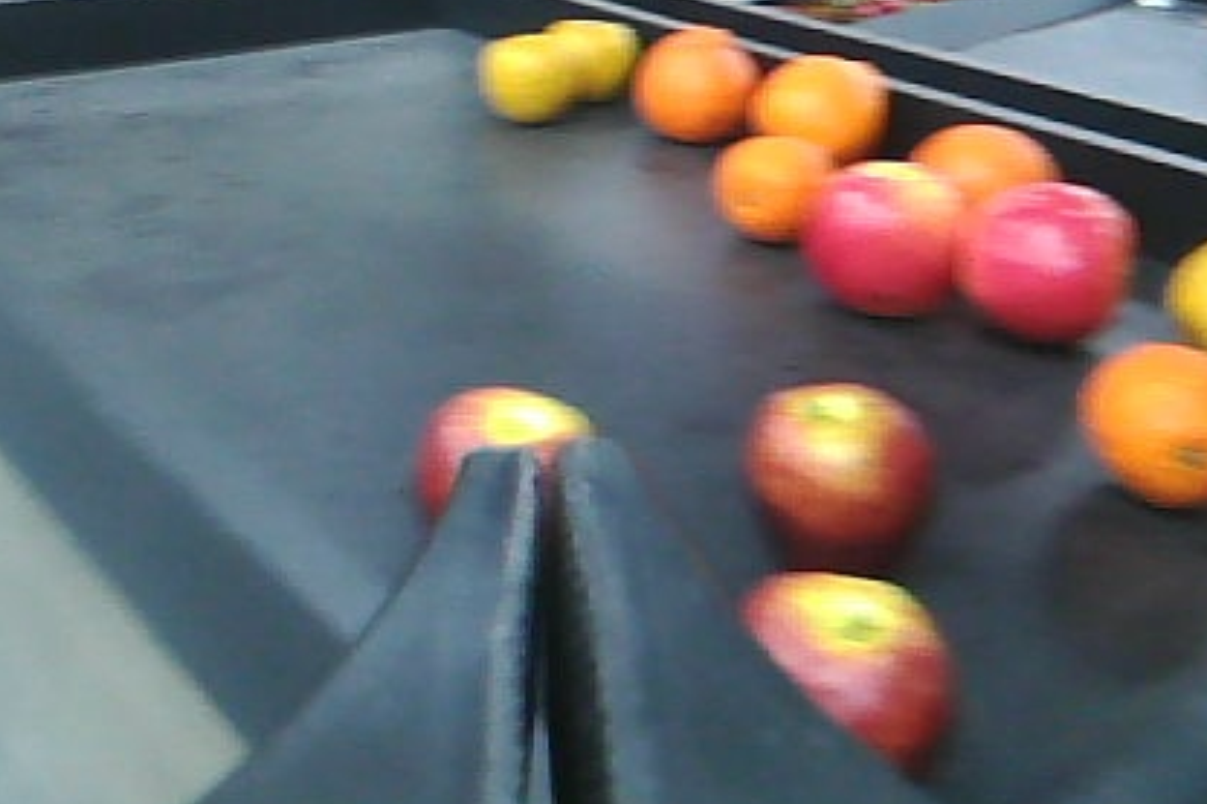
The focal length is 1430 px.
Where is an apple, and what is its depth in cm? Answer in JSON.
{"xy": [854, 642], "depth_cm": 44.7}
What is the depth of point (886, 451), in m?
0.570
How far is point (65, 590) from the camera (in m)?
0.916
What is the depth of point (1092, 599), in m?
0.599
